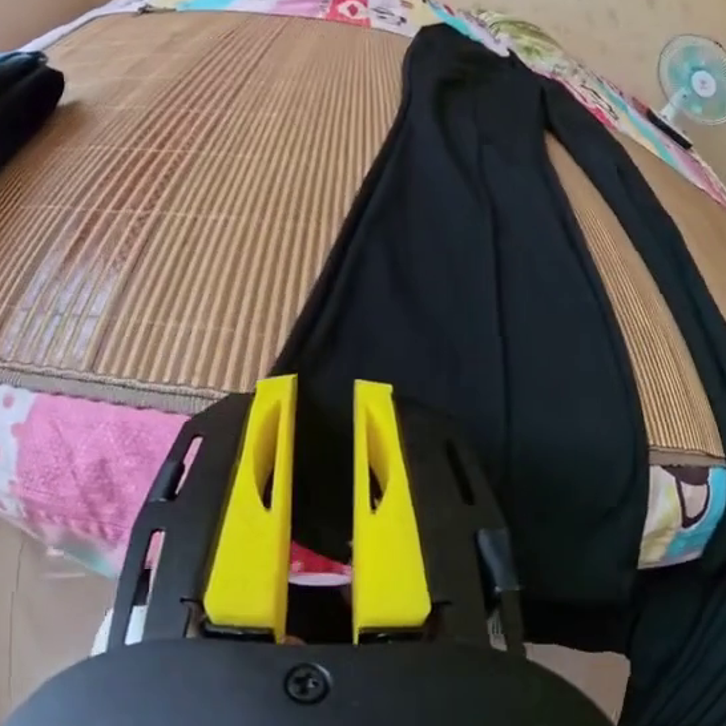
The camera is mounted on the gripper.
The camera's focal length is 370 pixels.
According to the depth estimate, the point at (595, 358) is 267 millimetres from the camera.
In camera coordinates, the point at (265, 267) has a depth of 261 millimetres.
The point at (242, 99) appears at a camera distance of 378 millimetres.
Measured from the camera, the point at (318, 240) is 285 millimetres away.
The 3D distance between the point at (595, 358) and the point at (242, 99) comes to 462 millimetres.
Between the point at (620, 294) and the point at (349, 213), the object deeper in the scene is the point at (620, 294).
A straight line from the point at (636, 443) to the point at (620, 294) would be 193 millimetres long.
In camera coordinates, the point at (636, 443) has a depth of 233 millimetres.
